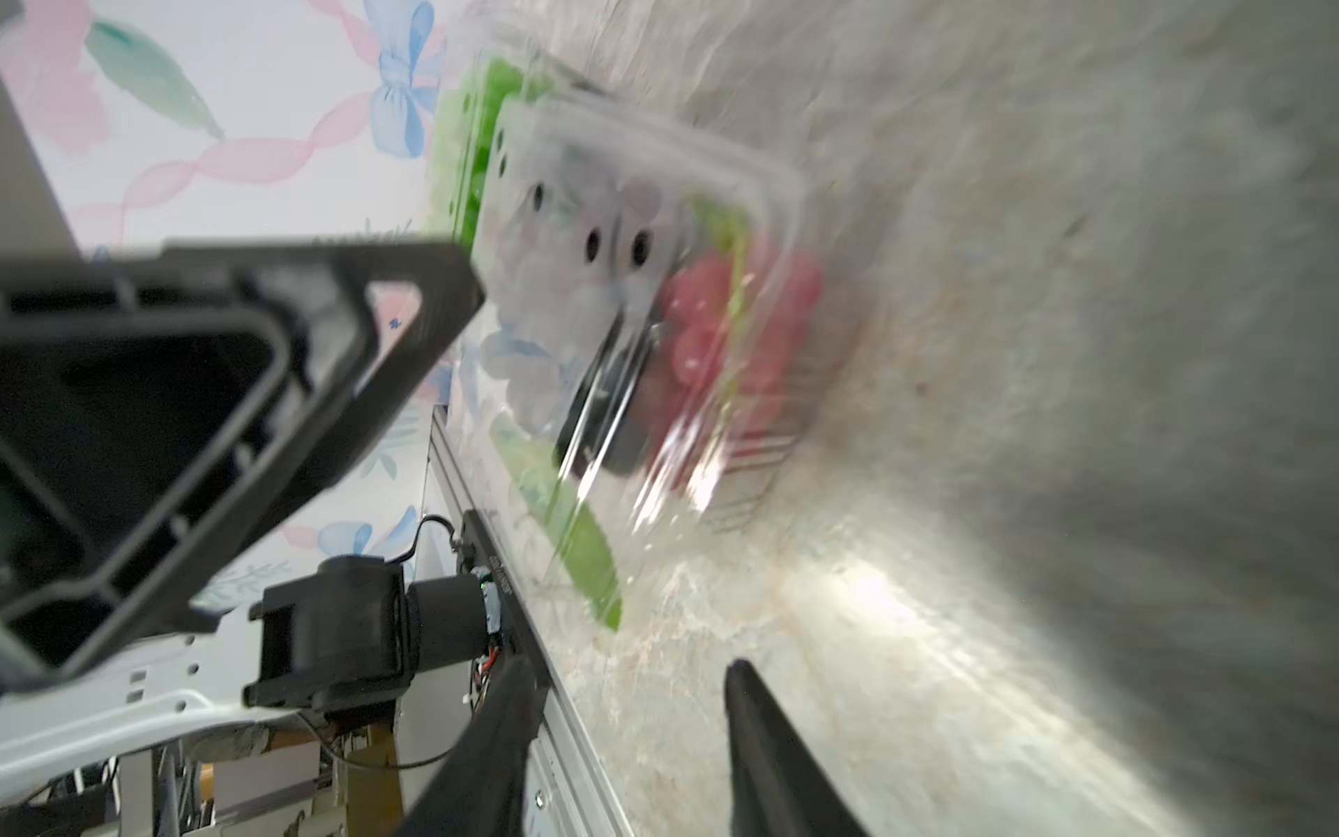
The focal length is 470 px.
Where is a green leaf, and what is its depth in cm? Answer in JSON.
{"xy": [132, 59], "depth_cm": 41.1}
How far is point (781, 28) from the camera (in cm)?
16.3
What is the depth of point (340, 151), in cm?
50.6
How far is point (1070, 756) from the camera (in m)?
0.098
